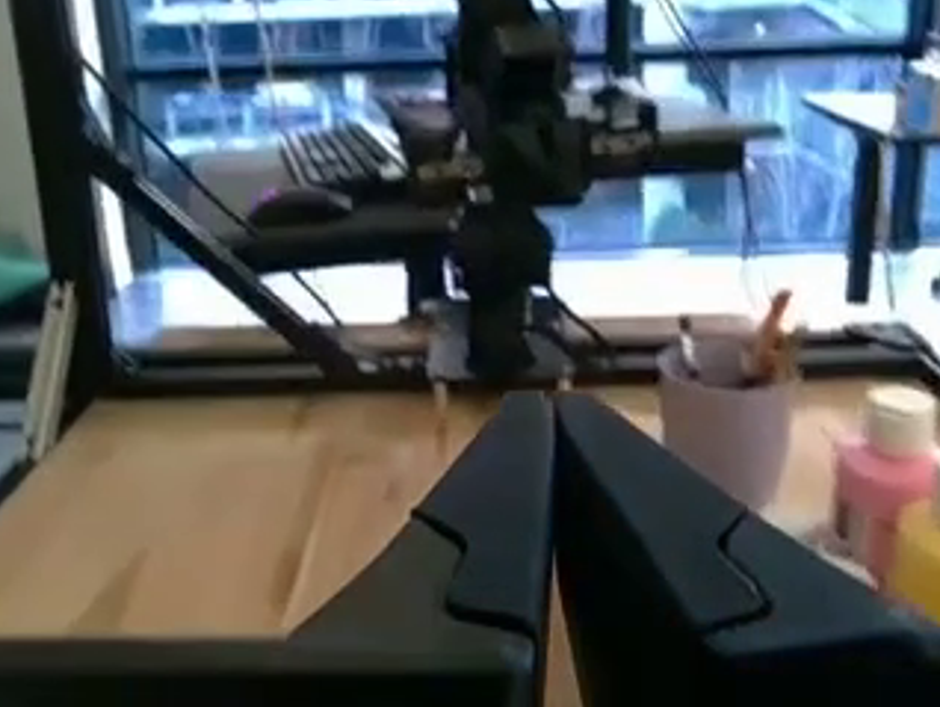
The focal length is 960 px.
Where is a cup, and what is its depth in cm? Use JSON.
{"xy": [725, 418], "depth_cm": 51.7}
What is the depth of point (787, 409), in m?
0.526
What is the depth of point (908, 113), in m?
2.348
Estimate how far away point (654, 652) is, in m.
0.067
